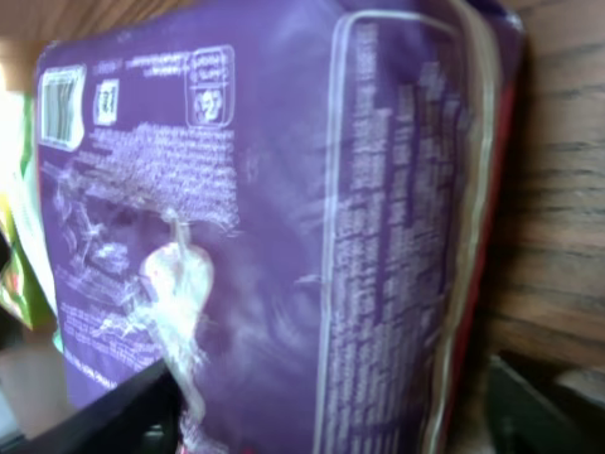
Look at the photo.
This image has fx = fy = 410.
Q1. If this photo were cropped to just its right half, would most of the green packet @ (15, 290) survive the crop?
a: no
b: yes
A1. a

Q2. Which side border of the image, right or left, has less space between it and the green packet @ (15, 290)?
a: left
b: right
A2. a

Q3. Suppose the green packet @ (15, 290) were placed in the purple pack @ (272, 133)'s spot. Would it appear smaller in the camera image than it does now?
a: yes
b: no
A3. b

